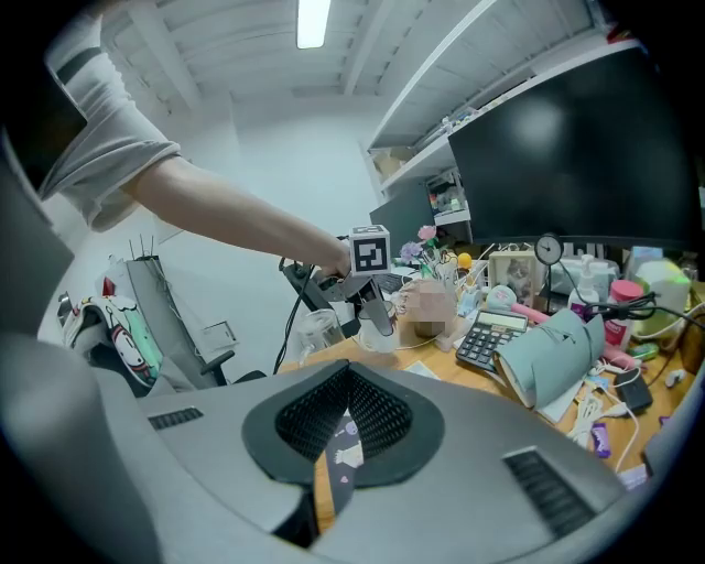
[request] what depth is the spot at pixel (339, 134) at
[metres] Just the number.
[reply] 1.257
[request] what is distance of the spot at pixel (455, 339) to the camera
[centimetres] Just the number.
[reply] 32.7
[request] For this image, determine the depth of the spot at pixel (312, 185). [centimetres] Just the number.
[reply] 125.2
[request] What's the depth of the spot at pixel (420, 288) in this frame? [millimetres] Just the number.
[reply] 367
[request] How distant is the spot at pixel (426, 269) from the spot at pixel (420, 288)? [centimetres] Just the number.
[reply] 14.2
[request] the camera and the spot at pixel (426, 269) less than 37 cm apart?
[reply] No
